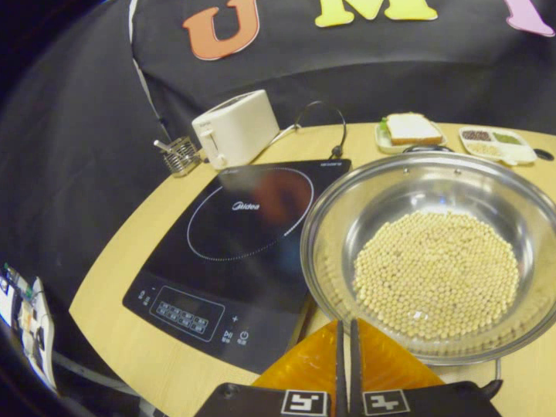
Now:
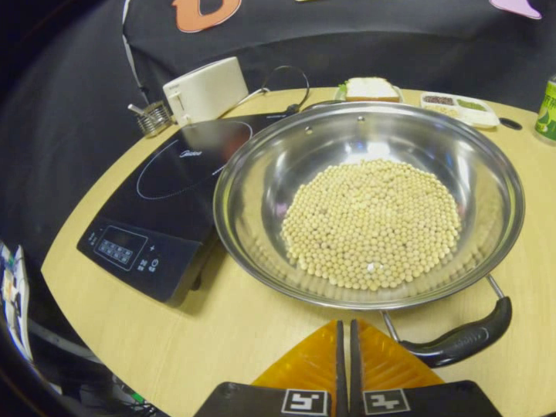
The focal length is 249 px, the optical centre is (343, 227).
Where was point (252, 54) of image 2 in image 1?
[277, 86]
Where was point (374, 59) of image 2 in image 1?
[404, 91]
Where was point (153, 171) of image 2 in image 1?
[202, 223]
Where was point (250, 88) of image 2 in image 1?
[281, 124]
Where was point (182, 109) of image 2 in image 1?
[216, 148]
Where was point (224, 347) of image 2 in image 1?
hidden
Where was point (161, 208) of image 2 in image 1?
[231, 272]
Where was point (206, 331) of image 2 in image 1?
hidden
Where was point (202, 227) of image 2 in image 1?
[293, 298]
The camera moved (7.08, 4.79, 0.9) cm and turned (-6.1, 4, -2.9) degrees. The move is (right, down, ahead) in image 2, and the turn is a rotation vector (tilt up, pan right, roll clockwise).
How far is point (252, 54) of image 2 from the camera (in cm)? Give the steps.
Same point in image 1: (277, 86)
Lens distortion: too large to triangulate
Estimated depth ≈ 55.9 cm
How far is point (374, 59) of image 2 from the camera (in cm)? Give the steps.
Same point in image 1: (404, 91)
Lens distortion: too large to triangulate
Estimated depth ≈ 56.6 cm
